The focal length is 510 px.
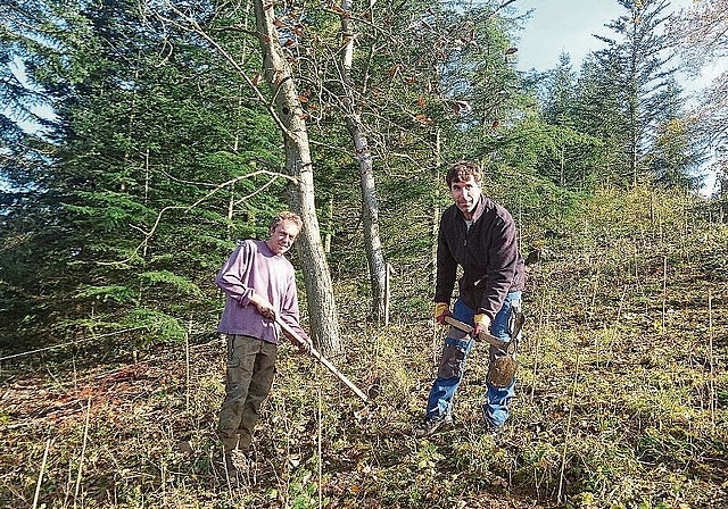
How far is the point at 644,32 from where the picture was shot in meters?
25.1

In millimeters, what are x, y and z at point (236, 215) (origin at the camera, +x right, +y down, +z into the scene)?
(-2240, -687, 8844)

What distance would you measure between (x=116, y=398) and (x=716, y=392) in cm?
640

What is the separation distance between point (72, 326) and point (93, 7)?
19.1 ft

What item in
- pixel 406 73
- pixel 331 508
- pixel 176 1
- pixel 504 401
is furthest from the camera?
pixel 176 1

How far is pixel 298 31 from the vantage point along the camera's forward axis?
433 cm

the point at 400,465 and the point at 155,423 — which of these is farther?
the point at 155,423

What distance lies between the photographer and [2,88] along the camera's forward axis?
9688 millimetres

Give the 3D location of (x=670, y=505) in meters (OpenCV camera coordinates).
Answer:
(1.78, 1.46, 2.93)

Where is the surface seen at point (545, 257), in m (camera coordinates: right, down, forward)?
(4.48, 0.07, 12.48)

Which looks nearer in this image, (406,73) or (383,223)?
(406,73)

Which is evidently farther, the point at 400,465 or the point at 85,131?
the point at 85,131

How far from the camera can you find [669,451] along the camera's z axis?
3510mm

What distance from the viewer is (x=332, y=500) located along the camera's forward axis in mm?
3357

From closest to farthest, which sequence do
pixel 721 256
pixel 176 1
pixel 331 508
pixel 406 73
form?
pixel 331 508 → pixel 406 73 → pixel 176 1 → pixel 721 256

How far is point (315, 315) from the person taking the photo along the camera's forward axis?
6.03 meters

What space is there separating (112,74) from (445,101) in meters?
7.26

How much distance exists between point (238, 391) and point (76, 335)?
21.0 ft

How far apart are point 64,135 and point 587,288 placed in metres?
10.4

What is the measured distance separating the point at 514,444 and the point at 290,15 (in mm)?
3976

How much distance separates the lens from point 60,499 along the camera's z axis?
377cm

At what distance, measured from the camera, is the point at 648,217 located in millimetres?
13867

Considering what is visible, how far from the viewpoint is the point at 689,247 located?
34.4 feet
